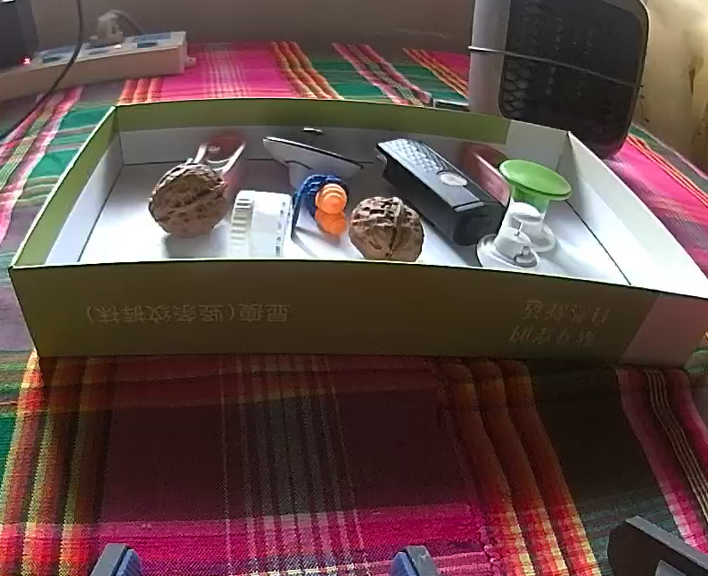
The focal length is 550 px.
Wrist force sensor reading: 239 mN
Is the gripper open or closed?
It appears open.
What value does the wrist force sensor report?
The wrist force sensor reports 239 mN.
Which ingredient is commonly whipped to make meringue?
Egg whites.
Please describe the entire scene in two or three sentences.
A shallow green and white box holding assorted small objects, including walnuts and a black device, sits on a brightly striped plaid cloth. Behind it are a power strip on the left and a grey object with a dark mesh panel on the right. Parts of the gripper are visible along the bottom edge.
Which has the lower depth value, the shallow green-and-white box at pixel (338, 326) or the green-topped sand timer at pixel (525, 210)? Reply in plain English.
The nearer to the camera, of the shallow green-and-white box at pixel (338, 326) and the green-topped sand timer at pixel (525, 210), is the shallow green-and-white box.
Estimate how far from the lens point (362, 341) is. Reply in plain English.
Measured from the camera, point (362, 341) is 16.6cm away.
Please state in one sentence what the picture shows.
The picture shows a shallow open box containing two walnuts and several small household items, resting on a colourful plaid cloth.
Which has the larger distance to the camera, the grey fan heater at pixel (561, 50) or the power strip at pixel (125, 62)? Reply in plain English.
Of the pair the grey fan heater at pixel (561, 50) and the power strip at pixel (125, 62), the one farther out is the power strip.
